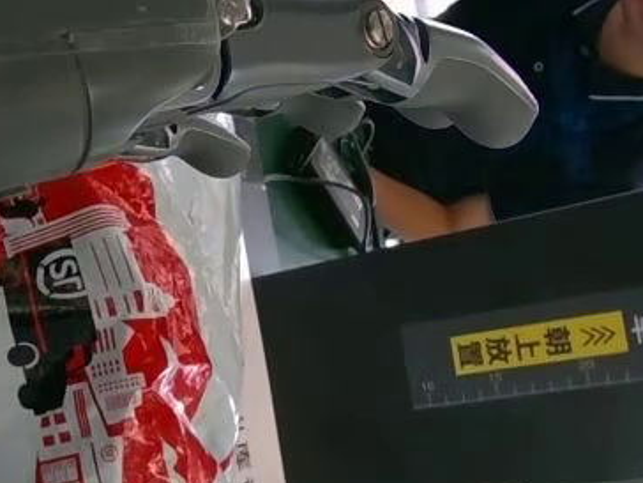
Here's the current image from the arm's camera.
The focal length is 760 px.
range to the point at (117,289): 20.1 centimetres
range to the point at (60,262): 20.1 centimetres
range to the point at (506,457): 42.9 centimetres
range to the point at (587,416): 41.3 centimetres
